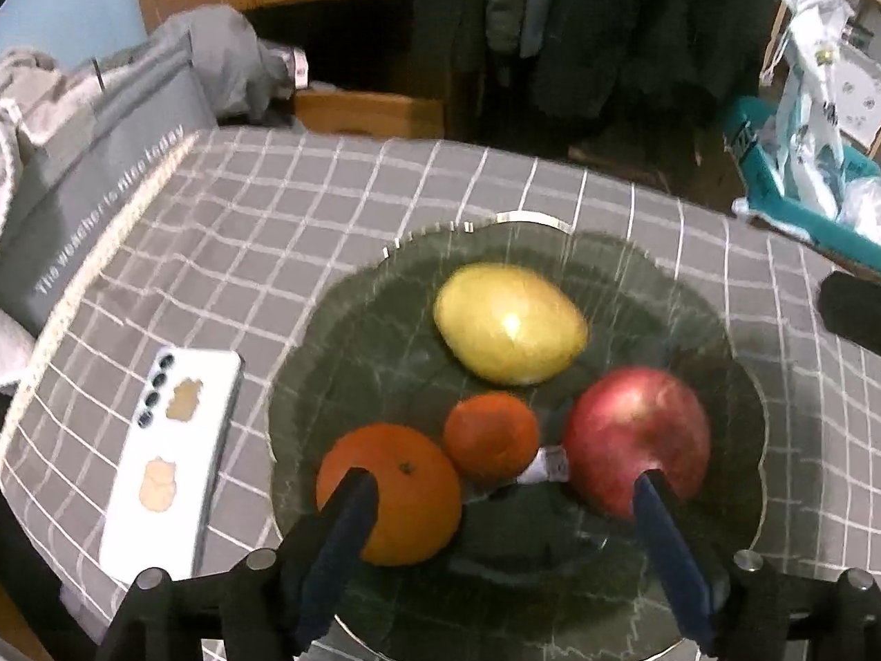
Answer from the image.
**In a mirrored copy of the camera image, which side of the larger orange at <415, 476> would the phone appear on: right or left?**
right

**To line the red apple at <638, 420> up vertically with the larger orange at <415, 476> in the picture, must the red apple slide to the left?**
yes

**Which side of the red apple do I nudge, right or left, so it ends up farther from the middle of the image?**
left

